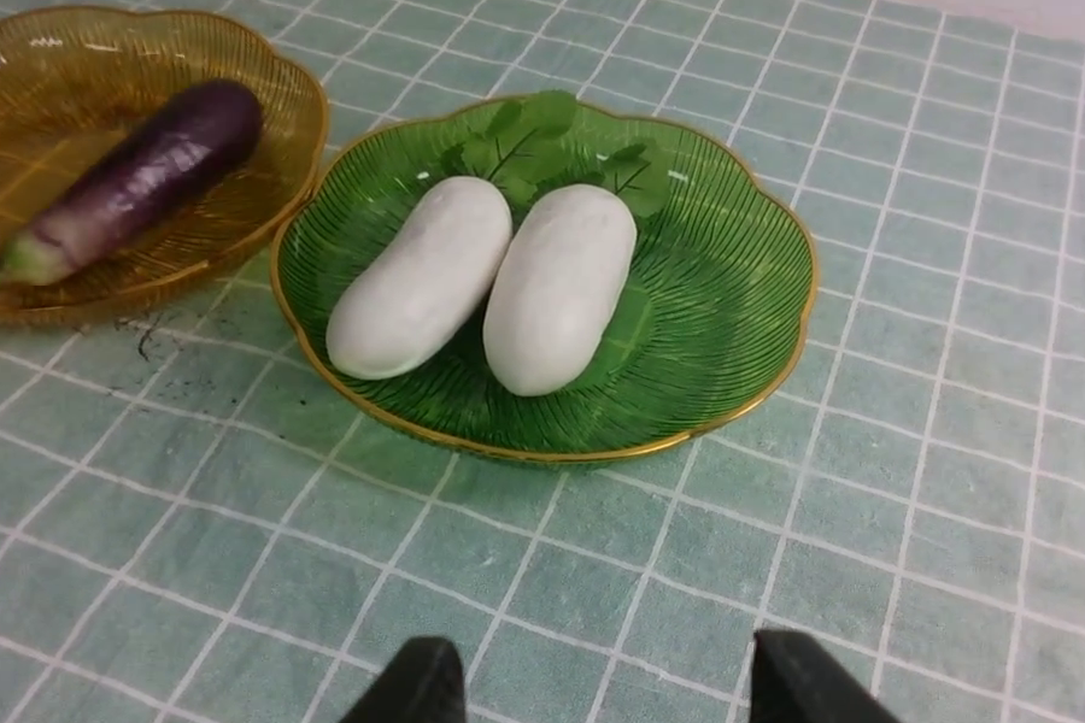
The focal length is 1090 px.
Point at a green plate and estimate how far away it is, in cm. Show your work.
Location: (709, 324)
Edges: (300, 211), (800, 352)
Span in the image = sqrt((800 - 300)^2 + (352 - 211)^2) = 520 px
Actual span: about 24.9 cm
Depth = focal length * actual span / span in the image = 1090 * 24.9 / 520 = 52.2 cm
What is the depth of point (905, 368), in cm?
53.6
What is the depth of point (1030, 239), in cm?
60.6
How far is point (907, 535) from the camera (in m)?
0.47
